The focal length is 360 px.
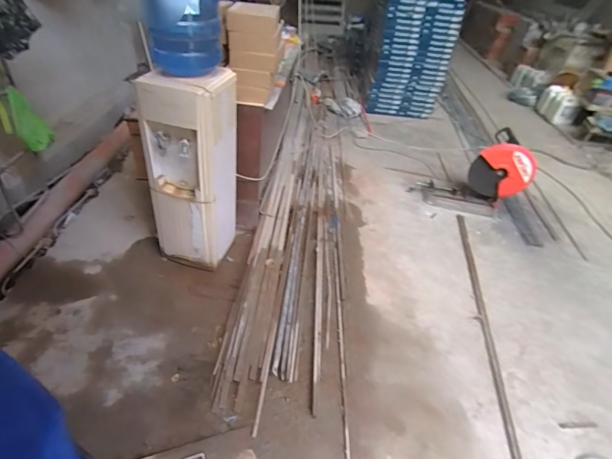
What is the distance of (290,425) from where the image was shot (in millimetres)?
1321

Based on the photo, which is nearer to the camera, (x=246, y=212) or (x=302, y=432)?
(x=302, y=432)

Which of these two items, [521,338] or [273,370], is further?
[521,338]

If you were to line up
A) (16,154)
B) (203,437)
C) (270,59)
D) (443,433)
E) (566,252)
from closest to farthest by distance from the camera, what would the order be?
(203,437) → (443,433) → (270,59) → (16,154) → (566,252)

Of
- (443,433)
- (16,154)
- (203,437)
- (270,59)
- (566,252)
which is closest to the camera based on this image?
(203,437)

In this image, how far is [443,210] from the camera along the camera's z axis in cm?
251.5

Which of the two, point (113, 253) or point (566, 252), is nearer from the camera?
point (113, 253)

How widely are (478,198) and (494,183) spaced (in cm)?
13.1

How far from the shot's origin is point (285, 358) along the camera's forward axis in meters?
1.471

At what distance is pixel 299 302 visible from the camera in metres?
1.707

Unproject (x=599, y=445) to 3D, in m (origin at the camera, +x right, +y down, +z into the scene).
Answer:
(1.061, 0.788, 1.439)

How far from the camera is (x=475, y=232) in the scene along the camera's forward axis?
237.5 centimetres

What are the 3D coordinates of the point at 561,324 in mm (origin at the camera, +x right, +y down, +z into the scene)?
(1220, 460, 1883)

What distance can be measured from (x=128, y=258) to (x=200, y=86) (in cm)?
103.5

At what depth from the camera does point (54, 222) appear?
201.3cm

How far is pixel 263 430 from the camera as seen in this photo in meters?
1.286

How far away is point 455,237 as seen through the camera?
232.6 cm

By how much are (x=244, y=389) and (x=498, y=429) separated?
0.966 metres

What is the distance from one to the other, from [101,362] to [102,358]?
1.9 centimetres

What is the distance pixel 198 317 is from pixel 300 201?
1052 millimetres

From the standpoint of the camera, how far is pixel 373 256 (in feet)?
6.900

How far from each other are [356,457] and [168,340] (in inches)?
33.51

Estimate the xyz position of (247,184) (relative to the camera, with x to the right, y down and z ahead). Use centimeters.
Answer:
(-32.6, -24.8, 194.2)
